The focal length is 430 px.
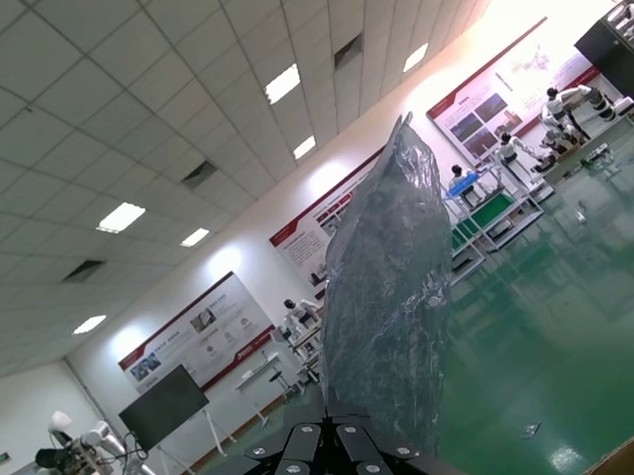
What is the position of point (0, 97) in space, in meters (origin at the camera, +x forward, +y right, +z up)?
(3.138, -2.372, 1.051)

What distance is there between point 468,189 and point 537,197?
3.294 ft

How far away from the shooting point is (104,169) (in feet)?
15.244

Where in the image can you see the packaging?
(389,301)

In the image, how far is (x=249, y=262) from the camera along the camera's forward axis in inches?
328.85

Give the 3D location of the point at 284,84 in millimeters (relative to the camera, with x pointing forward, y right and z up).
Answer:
(5641, -432, 2011)

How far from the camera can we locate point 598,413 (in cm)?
200.3

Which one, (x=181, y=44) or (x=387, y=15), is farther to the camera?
(x=387, y=15)

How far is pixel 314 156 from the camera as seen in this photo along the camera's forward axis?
8.487 metres

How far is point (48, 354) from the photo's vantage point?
313.88 inches

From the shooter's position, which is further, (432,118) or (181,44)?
(432,118)

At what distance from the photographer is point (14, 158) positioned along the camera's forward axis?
12.110ft

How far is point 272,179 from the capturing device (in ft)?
26.853

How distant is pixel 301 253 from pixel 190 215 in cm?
224.1

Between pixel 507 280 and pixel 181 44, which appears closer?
pixel 181 44

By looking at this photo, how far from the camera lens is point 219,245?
27.923 feet

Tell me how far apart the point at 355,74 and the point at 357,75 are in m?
0.106

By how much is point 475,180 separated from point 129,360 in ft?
23.217
